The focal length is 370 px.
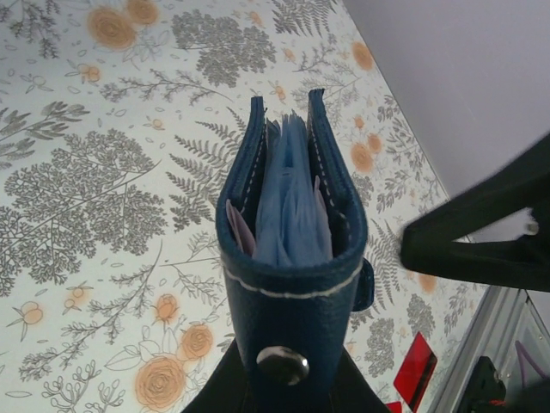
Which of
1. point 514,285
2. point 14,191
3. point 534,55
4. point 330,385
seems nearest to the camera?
point 330,385

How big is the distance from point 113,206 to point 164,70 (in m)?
0.143

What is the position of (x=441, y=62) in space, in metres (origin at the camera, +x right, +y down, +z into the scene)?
(0.267, -0.231, 0.590)

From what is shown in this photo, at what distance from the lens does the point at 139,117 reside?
33.1cm

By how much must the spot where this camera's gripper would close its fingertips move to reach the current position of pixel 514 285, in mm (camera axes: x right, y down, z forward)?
(81, -6, 34)

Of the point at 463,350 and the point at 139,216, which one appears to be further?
the point at 463,350

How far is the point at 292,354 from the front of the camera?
4.9 cm

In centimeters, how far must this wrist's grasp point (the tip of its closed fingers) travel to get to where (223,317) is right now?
25.1

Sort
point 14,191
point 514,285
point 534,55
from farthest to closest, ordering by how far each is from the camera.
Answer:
point 534,55 > point 14,191 > point 514,285

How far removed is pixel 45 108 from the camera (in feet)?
0.942

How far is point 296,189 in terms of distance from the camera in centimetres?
6.3

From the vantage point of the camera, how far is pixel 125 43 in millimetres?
339

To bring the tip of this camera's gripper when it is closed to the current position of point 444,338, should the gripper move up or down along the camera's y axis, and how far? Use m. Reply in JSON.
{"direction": "down", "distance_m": 0.151}

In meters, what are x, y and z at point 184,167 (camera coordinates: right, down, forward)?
(-0.084, -0.036, 0.344)

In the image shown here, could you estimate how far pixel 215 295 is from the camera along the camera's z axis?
0.333 meters

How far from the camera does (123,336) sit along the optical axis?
282 mm

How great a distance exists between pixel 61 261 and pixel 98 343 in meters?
0.065

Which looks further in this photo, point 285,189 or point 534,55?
point 534,55

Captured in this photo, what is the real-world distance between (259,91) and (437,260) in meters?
0.344

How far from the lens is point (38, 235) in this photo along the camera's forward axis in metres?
0.265

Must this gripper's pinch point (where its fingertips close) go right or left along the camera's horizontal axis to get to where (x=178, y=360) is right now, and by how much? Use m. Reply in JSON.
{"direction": "left", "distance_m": 0.081}

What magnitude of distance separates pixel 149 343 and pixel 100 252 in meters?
0.081

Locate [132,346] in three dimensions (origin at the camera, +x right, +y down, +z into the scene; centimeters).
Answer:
(-10.8, 10.6, 28.4)

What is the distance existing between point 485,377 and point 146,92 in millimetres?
580

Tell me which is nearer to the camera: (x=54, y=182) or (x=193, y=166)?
(x=54, y=182)

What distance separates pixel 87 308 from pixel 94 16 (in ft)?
0.816

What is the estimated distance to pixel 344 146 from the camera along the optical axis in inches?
19.04
